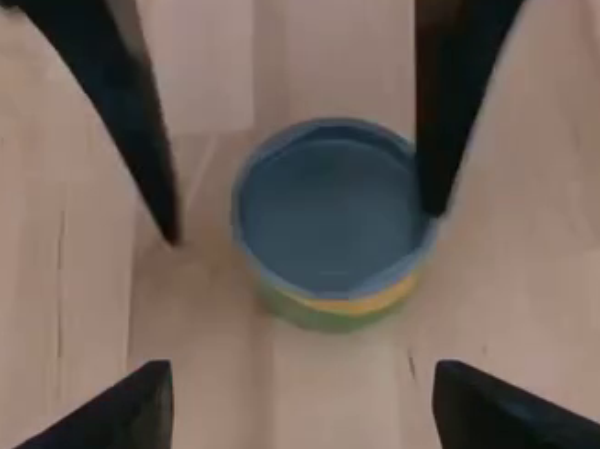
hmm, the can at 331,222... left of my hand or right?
Right.
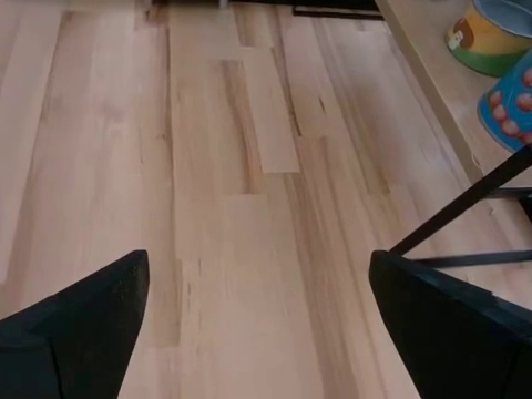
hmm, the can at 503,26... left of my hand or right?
Right.
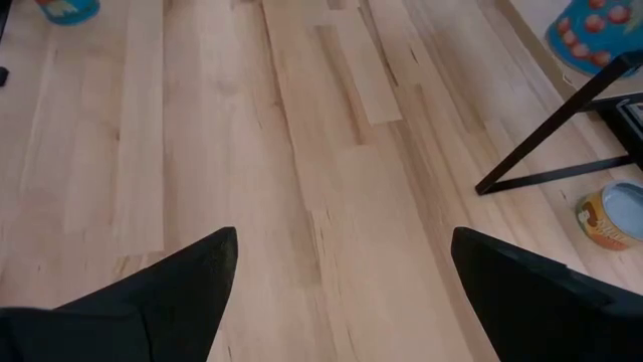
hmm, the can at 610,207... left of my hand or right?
Right.
